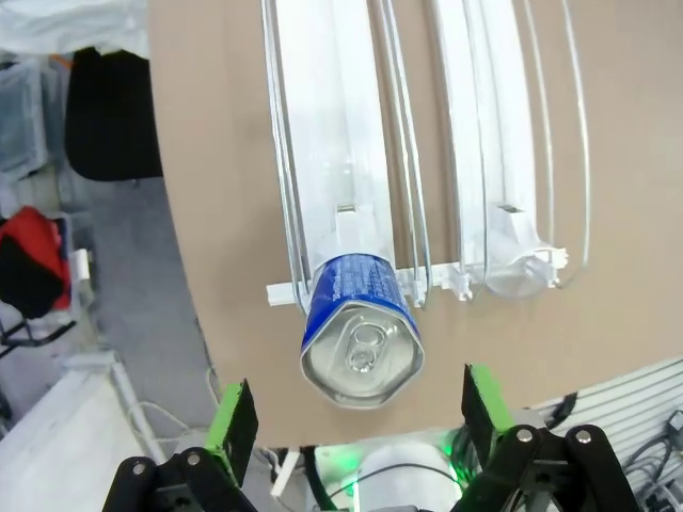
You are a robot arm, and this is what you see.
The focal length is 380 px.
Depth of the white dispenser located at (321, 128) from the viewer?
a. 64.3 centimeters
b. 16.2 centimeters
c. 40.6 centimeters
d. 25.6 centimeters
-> d. 25.6 centimeters
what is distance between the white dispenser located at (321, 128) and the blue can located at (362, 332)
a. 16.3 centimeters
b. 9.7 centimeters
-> a. 16.3 centimeters
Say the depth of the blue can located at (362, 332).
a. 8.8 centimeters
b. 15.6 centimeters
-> b. 15.6 centimeters
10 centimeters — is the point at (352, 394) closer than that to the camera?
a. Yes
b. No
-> b. No
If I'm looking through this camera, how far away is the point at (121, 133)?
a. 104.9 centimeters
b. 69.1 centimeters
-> b. 69.1 centimeters
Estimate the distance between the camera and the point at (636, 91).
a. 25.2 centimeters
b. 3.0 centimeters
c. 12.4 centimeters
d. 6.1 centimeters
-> a. 25.2 centimeters
